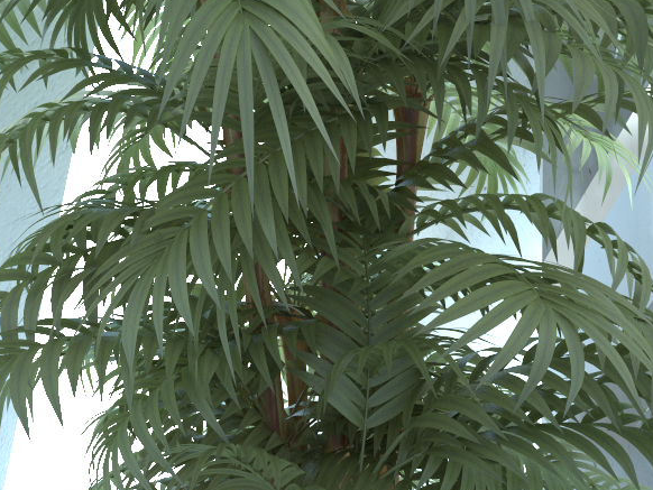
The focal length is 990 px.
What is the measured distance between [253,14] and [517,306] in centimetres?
26

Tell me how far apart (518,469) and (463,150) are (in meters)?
0.30

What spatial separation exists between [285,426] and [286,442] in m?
0.02

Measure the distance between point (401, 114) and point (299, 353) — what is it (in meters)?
0.27

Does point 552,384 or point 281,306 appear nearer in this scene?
point 552,384

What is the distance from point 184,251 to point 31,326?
16 centimetres

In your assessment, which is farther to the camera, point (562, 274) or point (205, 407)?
point (205, 407)

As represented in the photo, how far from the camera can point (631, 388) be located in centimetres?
64

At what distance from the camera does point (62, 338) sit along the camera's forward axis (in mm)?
830

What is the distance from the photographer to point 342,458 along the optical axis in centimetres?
106

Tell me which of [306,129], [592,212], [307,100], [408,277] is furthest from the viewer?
[592,212]

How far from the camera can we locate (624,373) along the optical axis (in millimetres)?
639

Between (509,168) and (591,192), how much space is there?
4.70ft

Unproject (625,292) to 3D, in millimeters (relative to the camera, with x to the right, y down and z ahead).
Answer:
(649, 103, 2231)

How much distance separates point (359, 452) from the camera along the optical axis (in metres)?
1.02

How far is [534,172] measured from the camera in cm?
243

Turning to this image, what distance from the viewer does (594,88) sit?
2270 mm

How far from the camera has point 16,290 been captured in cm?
87

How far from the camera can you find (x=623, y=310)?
36.0 inches

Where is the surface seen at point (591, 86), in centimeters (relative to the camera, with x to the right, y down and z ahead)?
(59, -35, 227)

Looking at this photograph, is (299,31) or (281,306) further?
(281,306)

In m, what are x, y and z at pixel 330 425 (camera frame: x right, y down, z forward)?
(0.00, 0.19, 1.03)

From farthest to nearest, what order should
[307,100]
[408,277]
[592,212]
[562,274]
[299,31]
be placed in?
[592,212] > [408,277] > [562,274] > [299,31] > [307,100]
